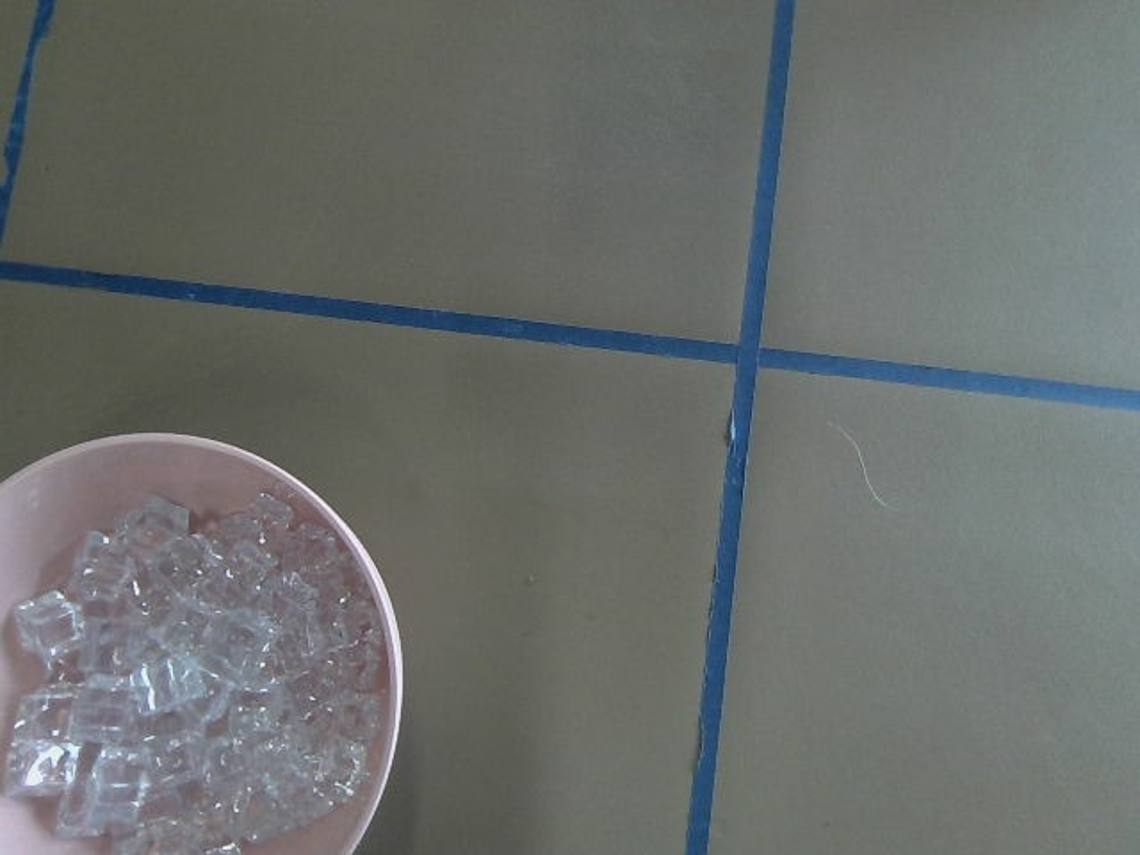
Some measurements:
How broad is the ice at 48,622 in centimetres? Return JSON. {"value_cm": 2.7}
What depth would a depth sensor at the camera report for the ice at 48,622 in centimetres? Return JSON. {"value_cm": 36.9}
